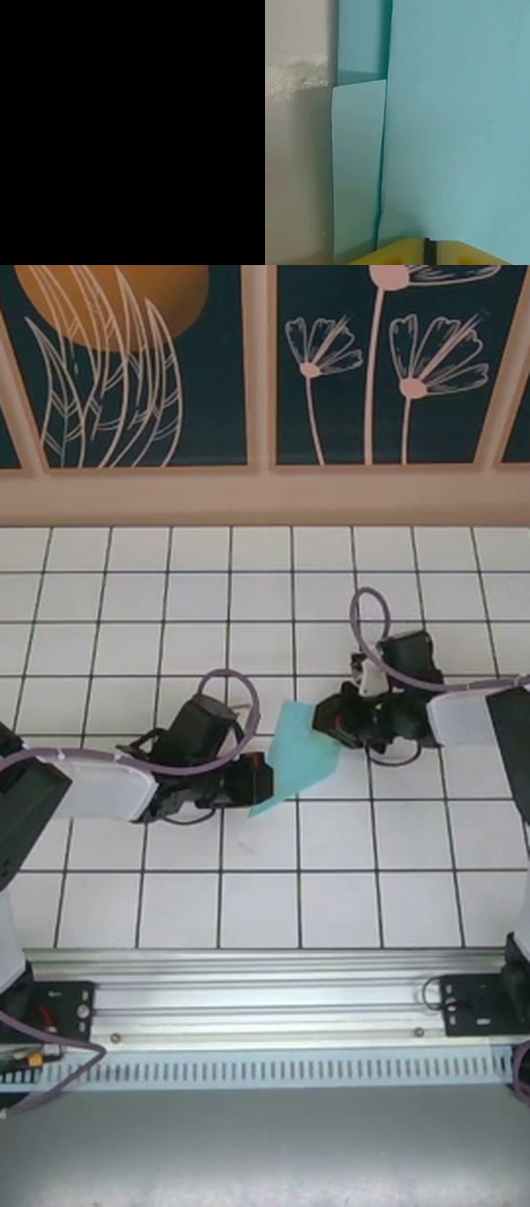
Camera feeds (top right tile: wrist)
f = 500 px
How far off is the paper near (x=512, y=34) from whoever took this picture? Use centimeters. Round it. 11 cm
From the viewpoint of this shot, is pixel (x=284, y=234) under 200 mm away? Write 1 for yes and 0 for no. 1
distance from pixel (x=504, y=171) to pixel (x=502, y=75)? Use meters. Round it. 0.02 m
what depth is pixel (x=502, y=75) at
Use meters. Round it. 0.11 m
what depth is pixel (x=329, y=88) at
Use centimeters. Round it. 9 cm
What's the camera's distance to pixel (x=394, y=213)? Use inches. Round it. 4 in
